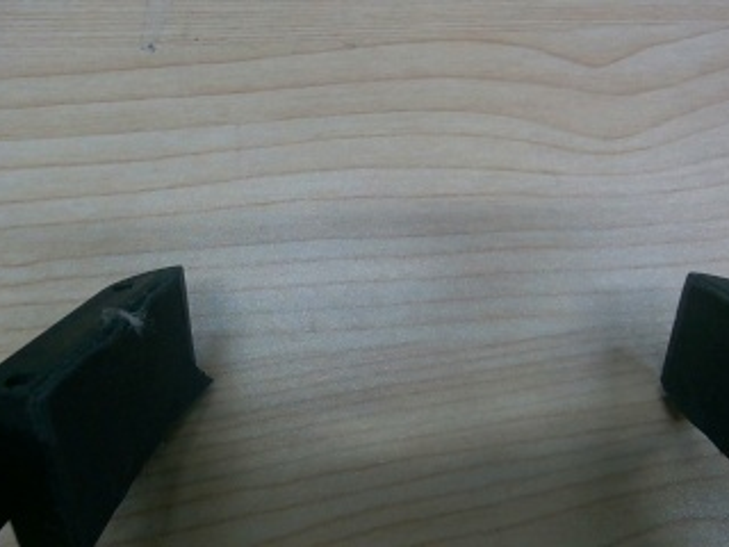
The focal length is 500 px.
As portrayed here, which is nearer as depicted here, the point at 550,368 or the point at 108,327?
the point at 108,327

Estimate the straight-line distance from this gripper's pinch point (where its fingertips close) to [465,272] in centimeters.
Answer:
1.3

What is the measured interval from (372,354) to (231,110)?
7.3 centimetres

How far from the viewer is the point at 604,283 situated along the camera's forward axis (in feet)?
0.341

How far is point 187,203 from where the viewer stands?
4.56 inches

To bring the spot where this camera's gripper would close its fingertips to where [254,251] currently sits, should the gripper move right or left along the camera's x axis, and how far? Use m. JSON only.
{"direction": "left", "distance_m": 0.038}

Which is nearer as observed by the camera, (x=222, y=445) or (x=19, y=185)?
(x=222, y=445)

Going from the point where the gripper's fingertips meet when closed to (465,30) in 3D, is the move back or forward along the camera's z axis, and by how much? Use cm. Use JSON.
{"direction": "forward", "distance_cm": 2.4}

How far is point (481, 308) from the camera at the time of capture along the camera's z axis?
103 mm

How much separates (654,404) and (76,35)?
17.1 cm

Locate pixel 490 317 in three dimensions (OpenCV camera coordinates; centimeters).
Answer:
(2.6, 0.9, 10.2)

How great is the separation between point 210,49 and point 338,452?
0.111 metres

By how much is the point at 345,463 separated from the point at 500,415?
1.20 inches

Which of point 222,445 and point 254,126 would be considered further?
point 254,126

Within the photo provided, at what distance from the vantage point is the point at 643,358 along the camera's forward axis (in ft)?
0.317

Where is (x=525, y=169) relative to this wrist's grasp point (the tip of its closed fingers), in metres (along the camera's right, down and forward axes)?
(0.025, -0.032, 0.004)

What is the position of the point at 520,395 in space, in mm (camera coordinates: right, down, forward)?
(30, 24, 95)

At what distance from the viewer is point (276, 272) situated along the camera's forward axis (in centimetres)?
10.8

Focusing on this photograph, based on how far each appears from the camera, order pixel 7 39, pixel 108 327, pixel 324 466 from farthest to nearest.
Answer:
1. pixel 7 39
2. pixel 324 466
3. pixel 108 327

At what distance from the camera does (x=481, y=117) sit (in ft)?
0.407

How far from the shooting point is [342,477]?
90 millimetres

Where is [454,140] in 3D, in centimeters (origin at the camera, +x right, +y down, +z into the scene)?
(2.2, -3.3, 12.1)

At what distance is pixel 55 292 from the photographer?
0.353 ft

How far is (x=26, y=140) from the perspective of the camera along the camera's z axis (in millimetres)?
125

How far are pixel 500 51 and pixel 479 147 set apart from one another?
34 millimetres

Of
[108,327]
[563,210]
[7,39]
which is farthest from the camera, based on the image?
[7,39]
